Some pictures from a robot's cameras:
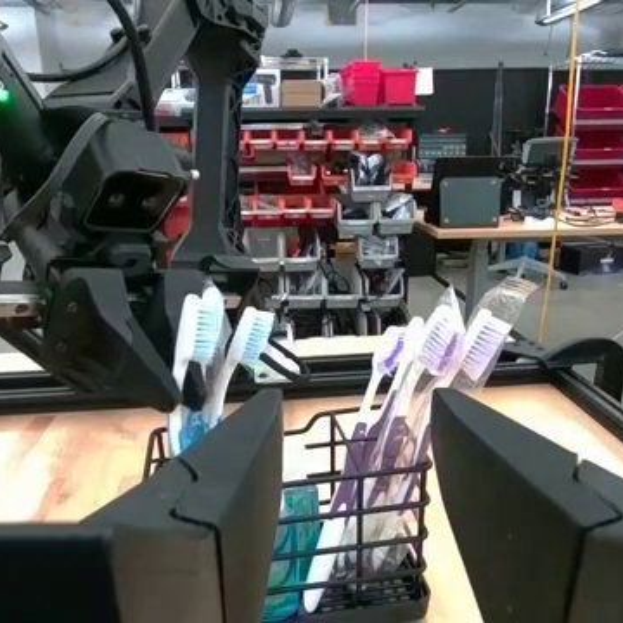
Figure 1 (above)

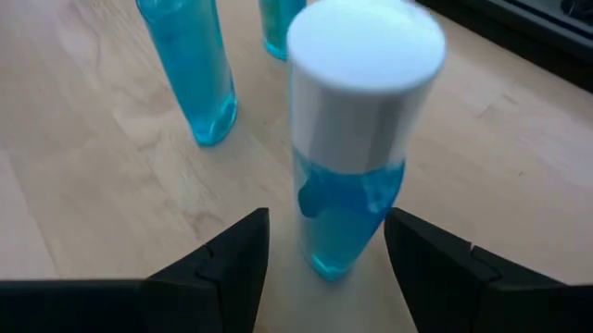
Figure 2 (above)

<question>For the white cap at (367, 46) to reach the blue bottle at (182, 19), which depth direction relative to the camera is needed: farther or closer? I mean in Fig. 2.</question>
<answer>farther</answer>
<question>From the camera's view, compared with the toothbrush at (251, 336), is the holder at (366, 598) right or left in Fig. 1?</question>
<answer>right</answer>
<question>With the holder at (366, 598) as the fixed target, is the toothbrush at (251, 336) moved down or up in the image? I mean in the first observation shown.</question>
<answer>down</answer>
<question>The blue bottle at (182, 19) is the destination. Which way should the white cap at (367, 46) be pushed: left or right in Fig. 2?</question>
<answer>left</answer>
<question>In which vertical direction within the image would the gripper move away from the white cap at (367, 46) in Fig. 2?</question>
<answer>down</answer>
